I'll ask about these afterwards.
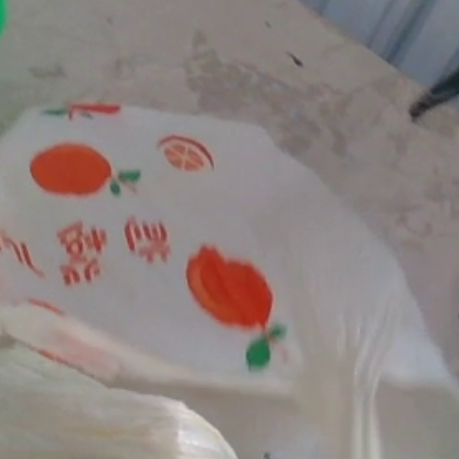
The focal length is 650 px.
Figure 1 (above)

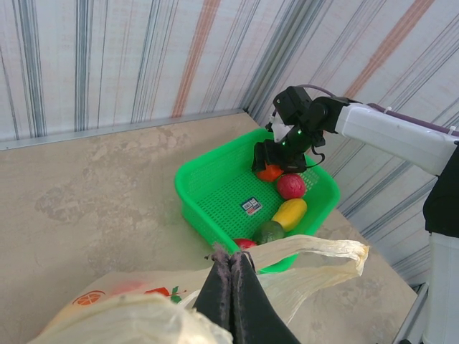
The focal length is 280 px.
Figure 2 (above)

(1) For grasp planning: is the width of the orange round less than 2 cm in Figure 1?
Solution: no
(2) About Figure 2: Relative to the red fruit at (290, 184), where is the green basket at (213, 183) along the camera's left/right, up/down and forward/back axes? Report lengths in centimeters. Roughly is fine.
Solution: left by 19 cm / up by 1 cm / back by 4 cm
